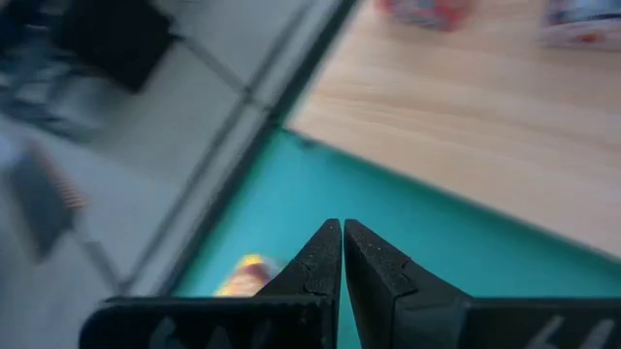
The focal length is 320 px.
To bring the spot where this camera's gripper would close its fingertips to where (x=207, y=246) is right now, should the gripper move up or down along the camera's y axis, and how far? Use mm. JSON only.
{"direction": "down", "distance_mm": 61}

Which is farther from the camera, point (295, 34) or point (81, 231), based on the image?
point (81, 231)

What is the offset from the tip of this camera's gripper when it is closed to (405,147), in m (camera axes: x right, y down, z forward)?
(0.065, -0.043, 0.147)

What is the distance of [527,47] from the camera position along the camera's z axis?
9.56 inches

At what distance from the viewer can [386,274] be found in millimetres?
66

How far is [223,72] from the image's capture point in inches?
75.50

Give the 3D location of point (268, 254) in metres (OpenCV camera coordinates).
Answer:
(-0.046, 0.079, 0.324)

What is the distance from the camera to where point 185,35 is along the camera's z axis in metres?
2.295

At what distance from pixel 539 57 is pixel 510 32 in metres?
0.034

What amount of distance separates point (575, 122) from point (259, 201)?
0.286 m

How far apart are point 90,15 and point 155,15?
1.317ft

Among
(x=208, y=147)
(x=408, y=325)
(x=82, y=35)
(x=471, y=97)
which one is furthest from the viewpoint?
(x=82, y=35)

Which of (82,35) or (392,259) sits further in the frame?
(82,35)

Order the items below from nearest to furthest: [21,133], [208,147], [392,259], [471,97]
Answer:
[392,259], [471,97], [208,147], [21,133]

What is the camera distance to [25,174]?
258.4 cm

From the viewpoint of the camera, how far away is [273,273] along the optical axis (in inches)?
10.67

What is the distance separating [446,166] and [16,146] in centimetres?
387.0

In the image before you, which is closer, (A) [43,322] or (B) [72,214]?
(A) [43,322]

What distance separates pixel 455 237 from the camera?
0.831 feet

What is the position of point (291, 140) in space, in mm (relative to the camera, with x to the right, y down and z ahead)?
(-25, -44, 367)

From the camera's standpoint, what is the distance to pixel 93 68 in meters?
2.014

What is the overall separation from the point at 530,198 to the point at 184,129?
6.321ft

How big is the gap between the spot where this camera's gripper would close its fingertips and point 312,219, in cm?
20.9

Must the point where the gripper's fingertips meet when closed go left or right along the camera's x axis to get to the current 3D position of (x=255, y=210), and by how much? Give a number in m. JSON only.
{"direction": "left", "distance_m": 0.075}

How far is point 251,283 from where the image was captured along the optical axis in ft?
0.892

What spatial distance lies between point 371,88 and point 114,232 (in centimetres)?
197.6

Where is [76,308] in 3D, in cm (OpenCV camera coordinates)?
(-129.9, 71.9, 170.1)
